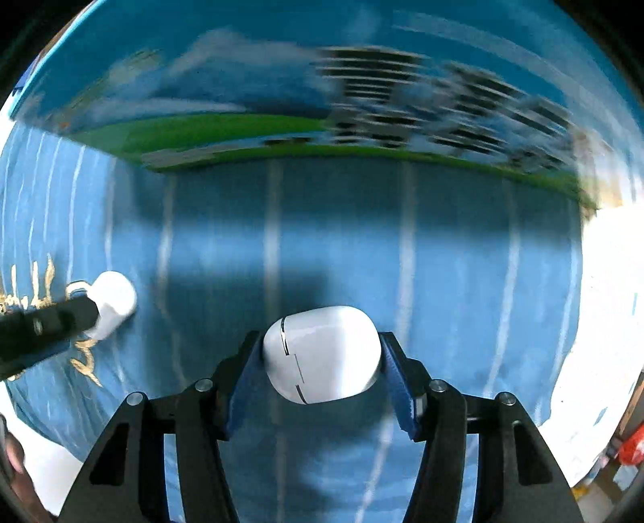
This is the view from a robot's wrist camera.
The spot at (453, 264) — depth? Report lengths in inches. Roughly is fine.
approx. 4 inches

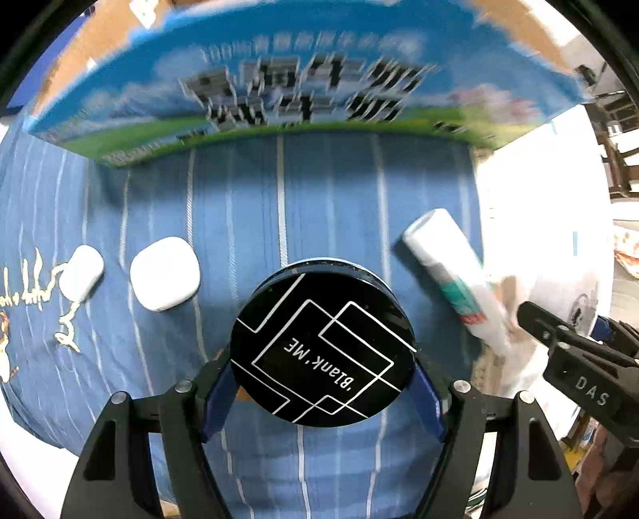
The spot at (328, 416) — depth? Report lengths in inches. Roughly is fine.
approx. 4 inches

